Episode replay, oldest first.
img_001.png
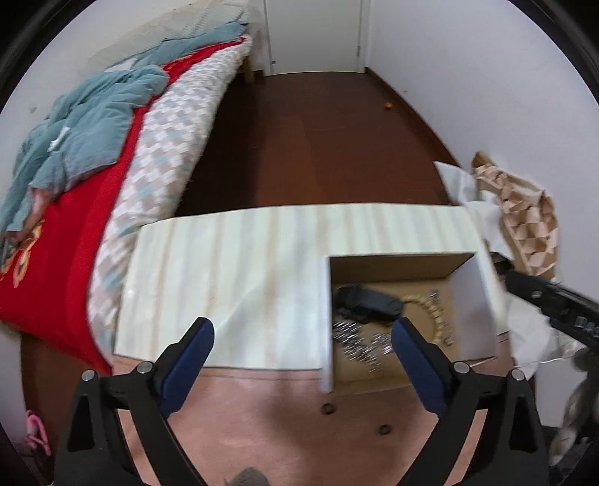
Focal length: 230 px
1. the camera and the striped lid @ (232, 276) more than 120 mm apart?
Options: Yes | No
Yes
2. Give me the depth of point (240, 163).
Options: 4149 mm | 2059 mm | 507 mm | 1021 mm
1021 mm
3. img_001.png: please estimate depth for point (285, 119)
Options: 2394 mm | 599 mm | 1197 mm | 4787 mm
1197 mm
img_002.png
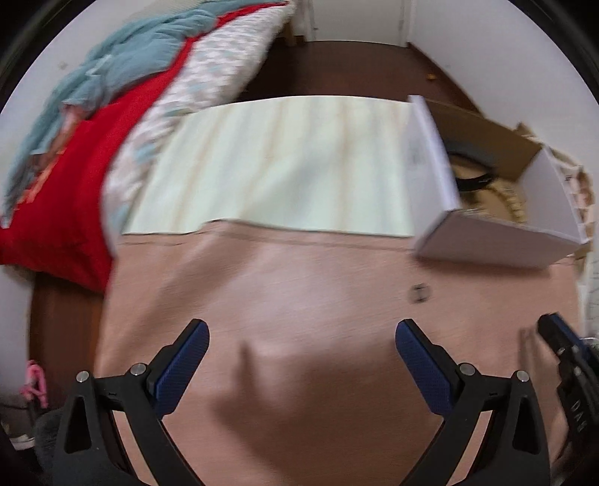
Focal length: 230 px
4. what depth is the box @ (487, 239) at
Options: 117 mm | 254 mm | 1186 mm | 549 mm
117 mm
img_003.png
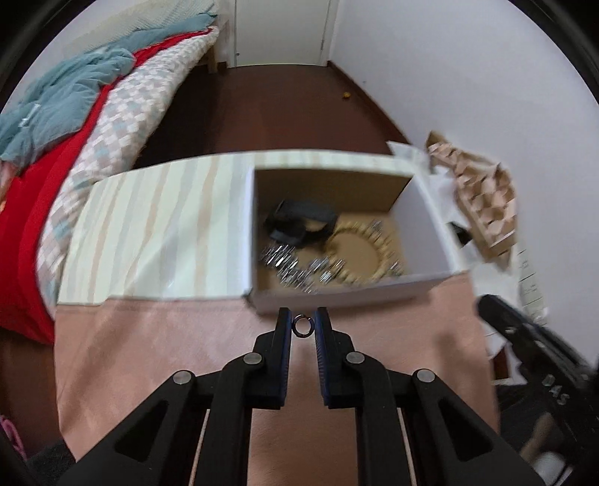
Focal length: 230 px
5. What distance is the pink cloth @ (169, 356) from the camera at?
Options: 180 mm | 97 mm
180 mm
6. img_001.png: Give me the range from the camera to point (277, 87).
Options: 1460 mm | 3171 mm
1460 mm
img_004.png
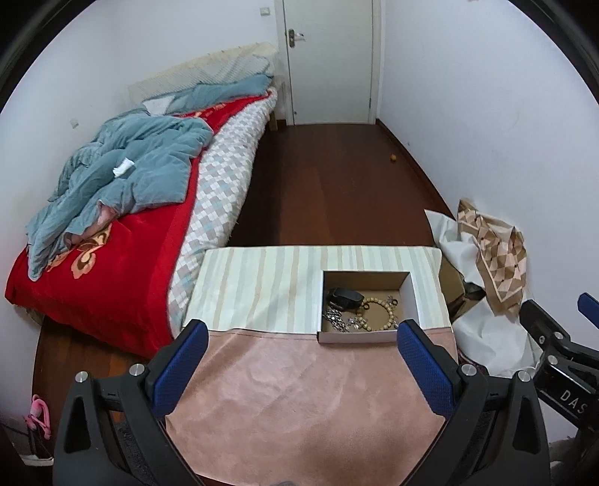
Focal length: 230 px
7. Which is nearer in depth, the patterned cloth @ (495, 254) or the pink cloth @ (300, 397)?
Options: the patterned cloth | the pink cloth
the pink cloth
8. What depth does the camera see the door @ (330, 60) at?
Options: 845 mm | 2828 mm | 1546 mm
1546 mm
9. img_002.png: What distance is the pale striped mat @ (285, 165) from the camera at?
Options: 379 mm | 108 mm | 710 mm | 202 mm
202 mm
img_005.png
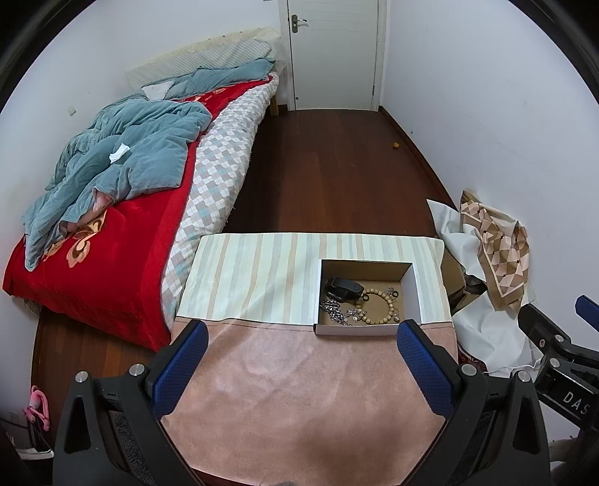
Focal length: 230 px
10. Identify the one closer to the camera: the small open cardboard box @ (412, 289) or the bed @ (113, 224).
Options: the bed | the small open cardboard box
the small open cardboard box
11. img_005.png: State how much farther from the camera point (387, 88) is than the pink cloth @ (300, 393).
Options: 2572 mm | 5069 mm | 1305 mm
1305 mm
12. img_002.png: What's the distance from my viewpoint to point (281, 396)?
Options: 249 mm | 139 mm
139 mm
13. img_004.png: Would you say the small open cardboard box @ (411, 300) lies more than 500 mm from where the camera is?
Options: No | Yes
No
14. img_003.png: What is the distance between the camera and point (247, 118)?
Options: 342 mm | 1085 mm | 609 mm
1085 mm
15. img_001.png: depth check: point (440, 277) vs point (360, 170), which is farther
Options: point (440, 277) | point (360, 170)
point (360, 170)
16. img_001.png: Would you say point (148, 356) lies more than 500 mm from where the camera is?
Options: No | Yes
No
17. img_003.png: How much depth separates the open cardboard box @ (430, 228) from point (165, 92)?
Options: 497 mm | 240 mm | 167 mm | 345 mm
240 mm
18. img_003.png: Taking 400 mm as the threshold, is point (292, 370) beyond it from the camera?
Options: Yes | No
No
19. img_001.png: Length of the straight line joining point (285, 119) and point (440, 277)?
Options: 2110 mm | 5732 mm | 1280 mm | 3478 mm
1280 mm
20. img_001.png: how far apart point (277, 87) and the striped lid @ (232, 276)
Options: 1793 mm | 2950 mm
1793 mm
